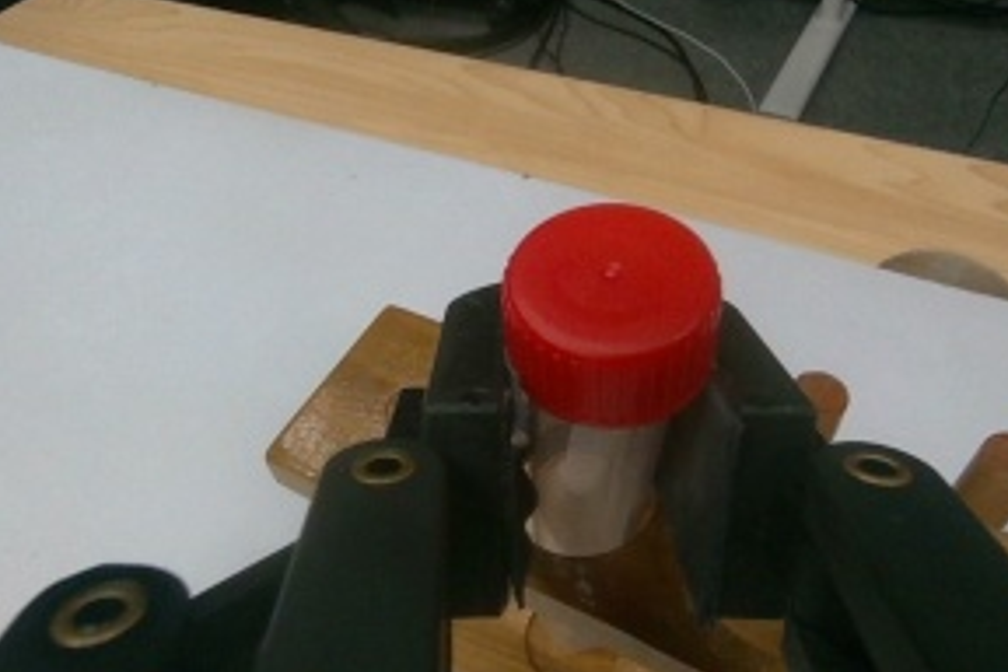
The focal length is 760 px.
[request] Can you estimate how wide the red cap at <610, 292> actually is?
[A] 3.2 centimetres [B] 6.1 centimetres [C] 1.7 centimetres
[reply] C
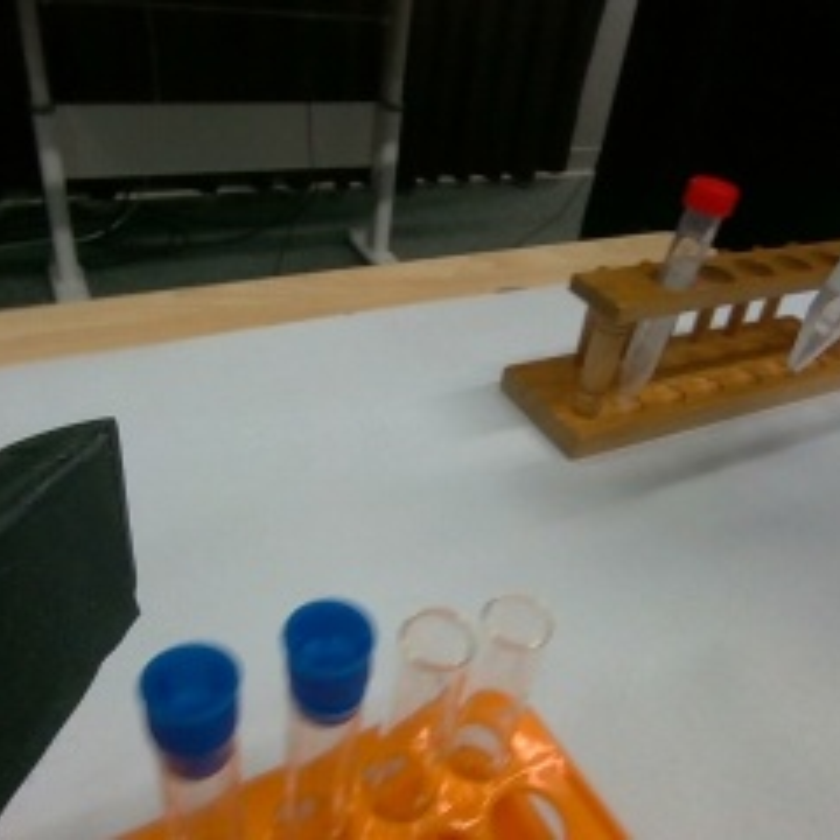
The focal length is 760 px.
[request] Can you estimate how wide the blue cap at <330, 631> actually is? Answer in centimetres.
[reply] 1.4 centimetres
